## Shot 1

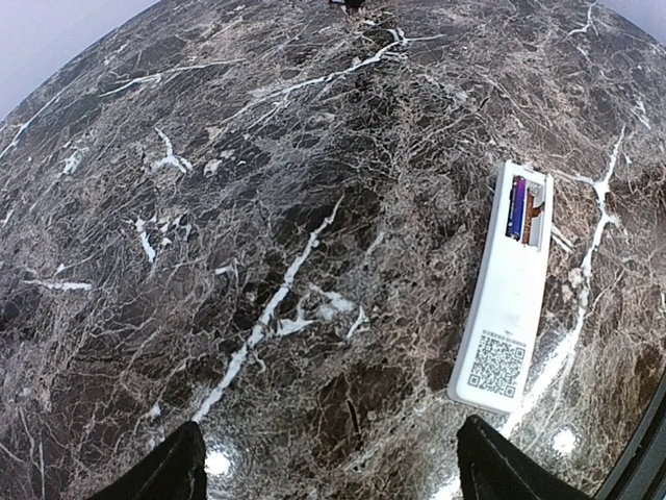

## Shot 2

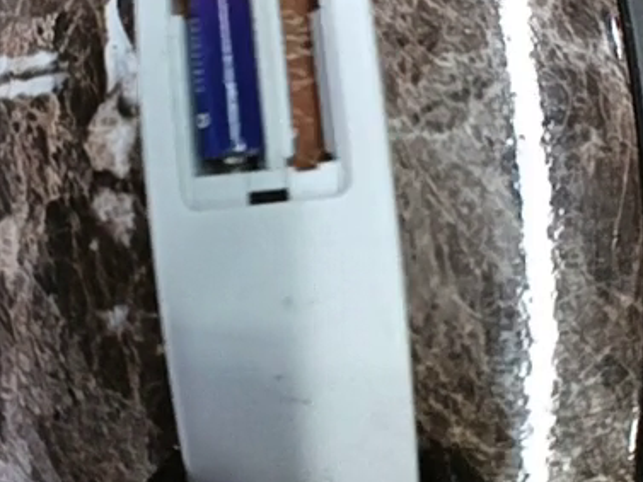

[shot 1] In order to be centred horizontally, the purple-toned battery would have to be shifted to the left.
